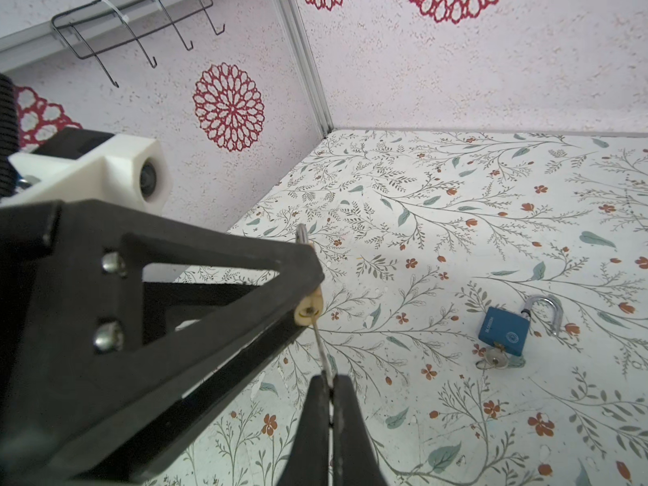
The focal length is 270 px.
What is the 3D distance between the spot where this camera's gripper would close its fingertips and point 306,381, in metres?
0.245

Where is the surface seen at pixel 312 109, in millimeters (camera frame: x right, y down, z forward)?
(-32, -365, 786)

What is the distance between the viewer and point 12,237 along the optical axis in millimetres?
73

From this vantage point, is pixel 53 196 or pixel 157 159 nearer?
pixel 53 196

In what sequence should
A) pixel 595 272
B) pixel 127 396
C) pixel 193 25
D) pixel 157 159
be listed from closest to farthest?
pixel 127 396 → pixel 157 159 → pixel 595 272 → pixel 193 25

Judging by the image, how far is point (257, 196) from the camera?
28.40 inches

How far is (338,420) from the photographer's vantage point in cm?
7.2

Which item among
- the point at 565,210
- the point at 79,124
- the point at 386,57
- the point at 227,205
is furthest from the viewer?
the point at 227,205

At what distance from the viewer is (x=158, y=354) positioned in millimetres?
68

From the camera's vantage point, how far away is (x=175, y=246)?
0.091m

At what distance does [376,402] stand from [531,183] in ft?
1.196

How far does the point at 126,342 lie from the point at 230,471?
0.957 feet

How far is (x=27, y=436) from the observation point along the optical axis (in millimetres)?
53

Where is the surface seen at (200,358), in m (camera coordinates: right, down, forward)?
(-0.033, 0.028, 0.073)

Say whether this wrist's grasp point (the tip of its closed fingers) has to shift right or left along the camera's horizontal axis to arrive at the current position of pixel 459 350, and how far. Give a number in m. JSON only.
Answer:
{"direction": "right", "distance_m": 0.140}

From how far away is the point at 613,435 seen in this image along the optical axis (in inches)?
8.09

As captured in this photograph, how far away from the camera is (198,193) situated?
24.08 inches

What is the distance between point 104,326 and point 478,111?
657mm

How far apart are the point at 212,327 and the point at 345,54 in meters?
0.722

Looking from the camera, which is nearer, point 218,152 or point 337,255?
point 337,255

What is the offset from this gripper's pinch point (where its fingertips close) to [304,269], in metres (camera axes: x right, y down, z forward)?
(-0.009, -0.039, 0.006)

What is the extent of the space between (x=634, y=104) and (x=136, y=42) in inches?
31.81

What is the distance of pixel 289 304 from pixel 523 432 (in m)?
0.255

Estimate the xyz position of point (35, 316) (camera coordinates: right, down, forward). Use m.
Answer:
(-0.065, 0.016, 0.064)

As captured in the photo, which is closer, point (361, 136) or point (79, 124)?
point (79, 124)

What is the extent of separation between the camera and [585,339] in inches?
9.81

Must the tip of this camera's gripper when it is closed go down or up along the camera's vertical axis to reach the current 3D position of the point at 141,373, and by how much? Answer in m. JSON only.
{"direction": "up", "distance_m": 0.020}
